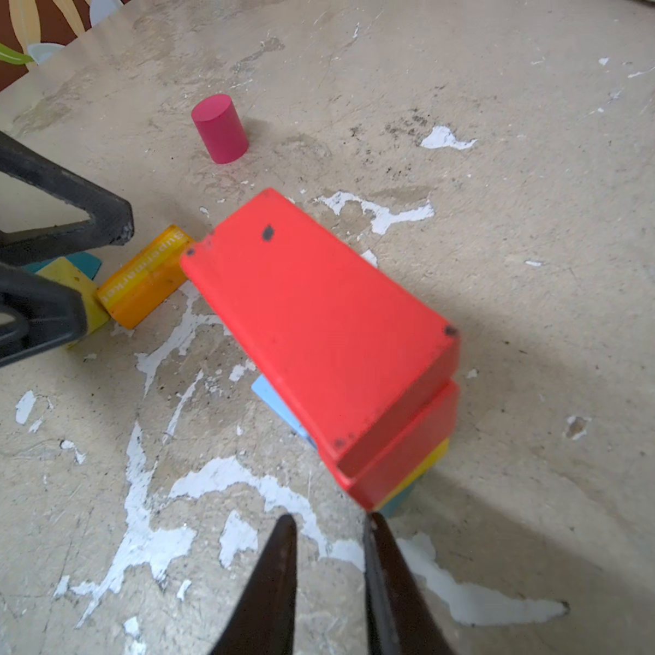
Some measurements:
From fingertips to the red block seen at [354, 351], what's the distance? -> 5.6 cm
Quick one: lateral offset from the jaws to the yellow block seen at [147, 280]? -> 9.5 cm left
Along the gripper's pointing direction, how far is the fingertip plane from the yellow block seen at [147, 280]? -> 12.9 cm
